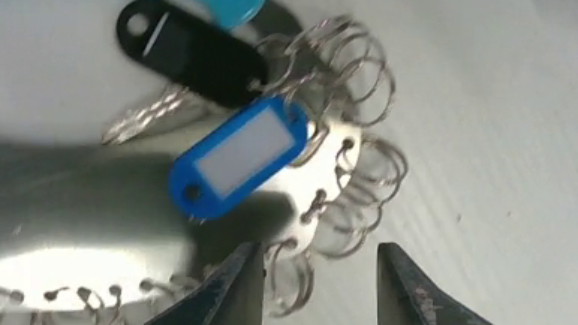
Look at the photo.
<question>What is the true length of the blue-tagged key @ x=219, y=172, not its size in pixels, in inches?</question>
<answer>about 1.9 in</answer>
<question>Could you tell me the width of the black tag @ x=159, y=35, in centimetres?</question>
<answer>about 2.1 cm</answer>
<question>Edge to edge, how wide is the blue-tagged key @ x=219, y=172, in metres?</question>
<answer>about 0.022 m</answer>
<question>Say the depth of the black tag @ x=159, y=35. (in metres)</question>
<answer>about 0.177 m</answer>
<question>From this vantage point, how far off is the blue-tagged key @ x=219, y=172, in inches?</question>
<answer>about 7.2 in</answer>
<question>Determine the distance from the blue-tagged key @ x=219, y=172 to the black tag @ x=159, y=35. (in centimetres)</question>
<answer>about 4.6 cm</answer>
